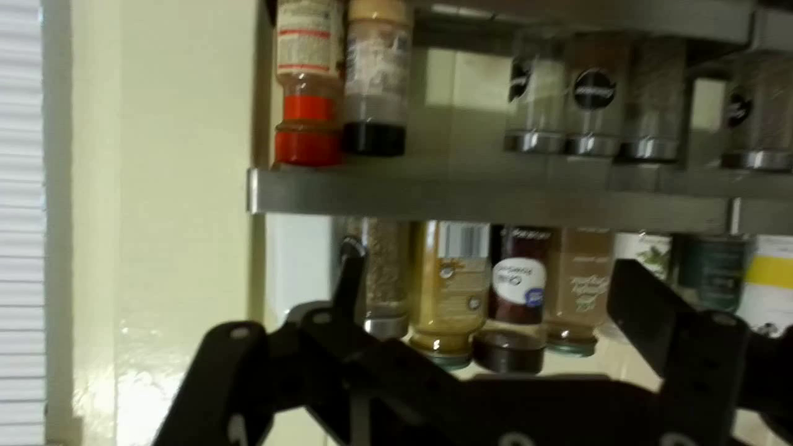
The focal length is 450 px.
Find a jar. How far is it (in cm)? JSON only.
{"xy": [450, 242], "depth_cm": 28.2}
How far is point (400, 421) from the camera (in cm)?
8.4
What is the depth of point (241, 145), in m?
0.305
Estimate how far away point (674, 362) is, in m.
0.092
